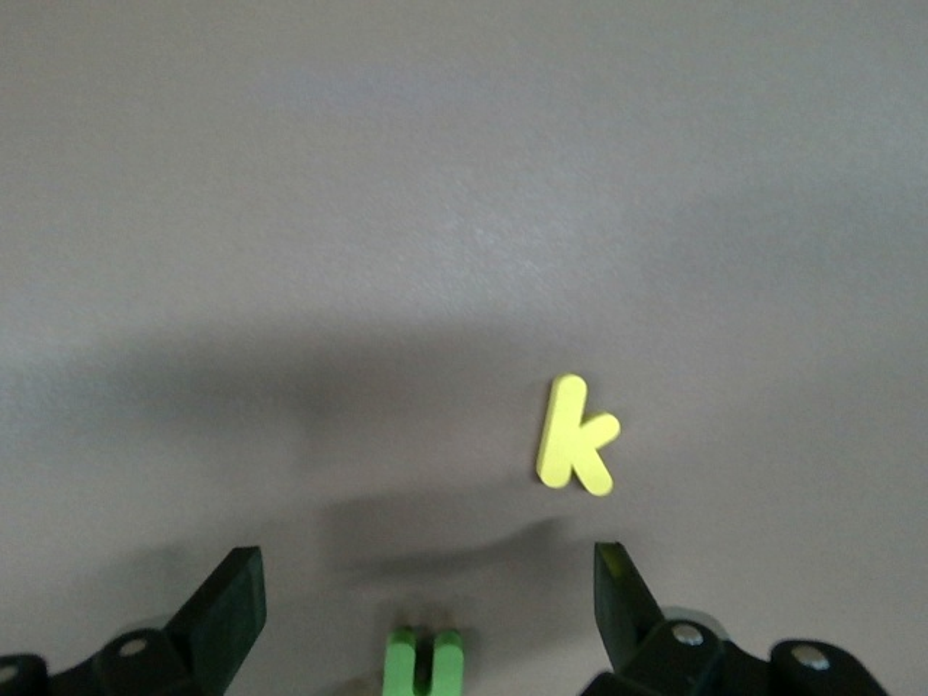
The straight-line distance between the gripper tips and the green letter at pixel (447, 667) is 3.5 centimetres.
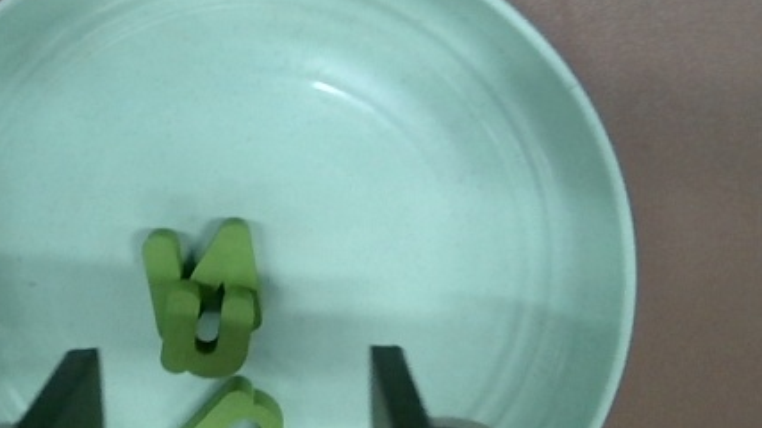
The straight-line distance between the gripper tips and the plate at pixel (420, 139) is 8.1 centimetres.
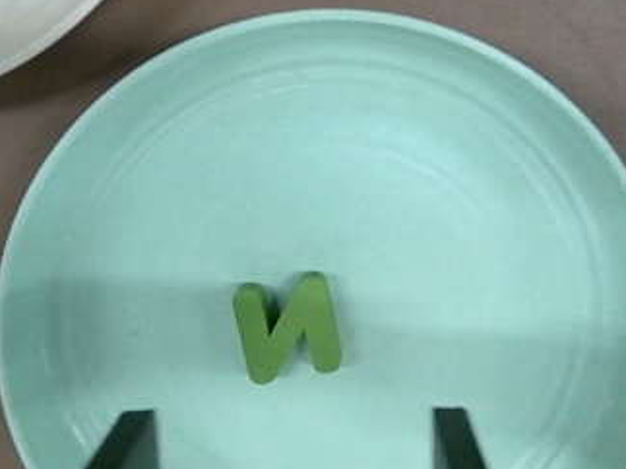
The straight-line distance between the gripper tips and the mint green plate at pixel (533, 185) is 11.0 centimetres.
